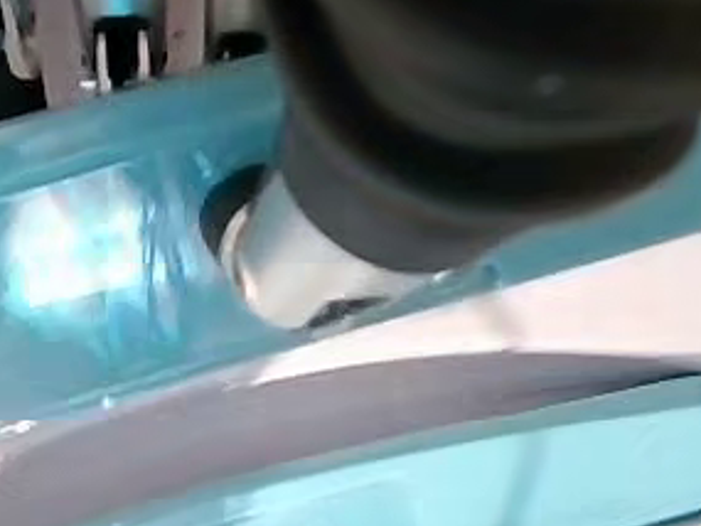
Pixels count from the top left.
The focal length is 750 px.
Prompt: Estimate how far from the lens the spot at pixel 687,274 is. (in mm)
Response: Roughly 191 mm from the viewpoint.

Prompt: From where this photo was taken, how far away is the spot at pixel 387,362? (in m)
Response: 0.180 m, roughly.

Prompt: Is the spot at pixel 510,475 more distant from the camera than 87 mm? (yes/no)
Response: yes

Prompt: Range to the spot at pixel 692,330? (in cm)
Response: Roughly 18.9 cm.

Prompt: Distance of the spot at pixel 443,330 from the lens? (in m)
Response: 0.183 m.

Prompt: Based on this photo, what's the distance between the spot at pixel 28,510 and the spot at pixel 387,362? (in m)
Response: approx 0.091 m

